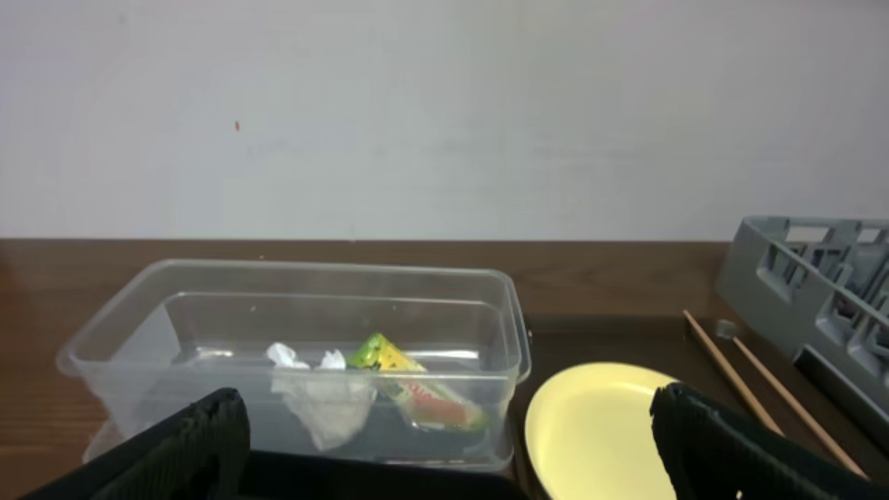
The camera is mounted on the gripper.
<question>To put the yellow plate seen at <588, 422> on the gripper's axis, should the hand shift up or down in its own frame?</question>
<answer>down</answer>
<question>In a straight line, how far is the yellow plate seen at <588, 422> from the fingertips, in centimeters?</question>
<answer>33.6</answer>
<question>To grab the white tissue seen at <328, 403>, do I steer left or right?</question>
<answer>left</answer>
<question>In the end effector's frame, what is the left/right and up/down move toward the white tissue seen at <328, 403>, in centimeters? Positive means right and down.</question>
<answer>-8.3, 16.1</answer>
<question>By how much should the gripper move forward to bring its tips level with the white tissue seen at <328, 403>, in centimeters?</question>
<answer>16.4</answer>
